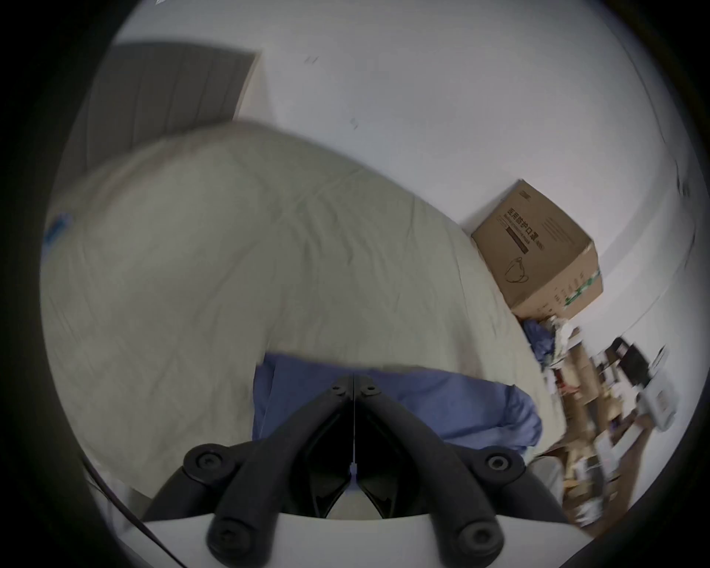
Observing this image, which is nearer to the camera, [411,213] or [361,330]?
[361,330]

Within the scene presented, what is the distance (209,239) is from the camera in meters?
0.257

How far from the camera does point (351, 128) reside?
0.817 metres

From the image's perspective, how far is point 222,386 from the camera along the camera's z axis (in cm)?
16.3

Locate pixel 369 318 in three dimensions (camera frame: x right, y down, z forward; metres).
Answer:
(0.023, 0.052, 0.324)

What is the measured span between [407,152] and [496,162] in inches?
19.92

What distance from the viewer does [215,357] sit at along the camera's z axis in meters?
0.177

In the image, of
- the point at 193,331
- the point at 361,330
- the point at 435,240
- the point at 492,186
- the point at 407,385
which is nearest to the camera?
the point at 193,331

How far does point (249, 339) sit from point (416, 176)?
3.552ft

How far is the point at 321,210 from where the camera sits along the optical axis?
448mm

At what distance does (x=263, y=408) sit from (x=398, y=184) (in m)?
1.115

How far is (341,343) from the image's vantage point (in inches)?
10.63

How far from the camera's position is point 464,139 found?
31.15 inches

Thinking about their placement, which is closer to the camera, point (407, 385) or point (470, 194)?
point (407, 385)

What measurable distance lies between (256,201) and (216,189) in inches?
3.55

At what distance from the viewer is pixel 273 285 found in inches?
10.64

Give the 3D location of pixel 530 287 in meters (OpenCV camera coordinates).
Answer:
(0.758, 0.010, 0.706)

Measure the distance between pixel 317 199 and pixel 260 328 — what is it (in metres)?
0.359

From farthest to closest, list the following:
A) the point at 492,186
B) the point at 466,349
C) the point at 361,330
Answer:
the point at 492,186 > the point at 466,349 > the point at 361,330

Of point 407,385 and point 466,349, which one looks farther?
point 466,349

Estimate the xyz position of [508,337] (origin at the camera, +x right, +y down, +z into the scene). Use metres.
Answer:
(0.524, 0.180, 0.580)

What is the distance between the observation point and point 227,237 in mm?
277

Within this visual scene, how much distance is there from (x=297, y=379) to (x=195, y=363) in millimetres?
110
